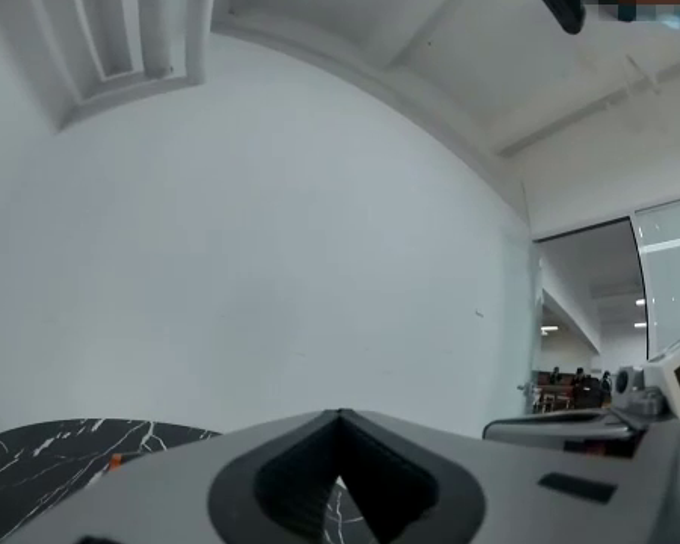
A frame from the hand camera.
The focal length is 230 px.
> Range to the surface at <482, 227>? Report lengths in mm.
Around 1396 mm
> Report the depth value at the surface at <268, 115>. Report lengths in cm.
Around 85.5 cm
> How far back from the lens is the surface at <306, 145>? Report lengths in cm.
Around 90.5 cm
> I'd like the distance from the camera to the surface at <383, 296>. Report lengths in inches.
Around 36.1 in
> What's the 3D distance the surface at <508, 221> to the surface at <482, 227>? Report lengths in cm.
Around 47.4 cm
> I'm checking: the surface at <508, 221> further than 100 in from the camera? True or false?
False
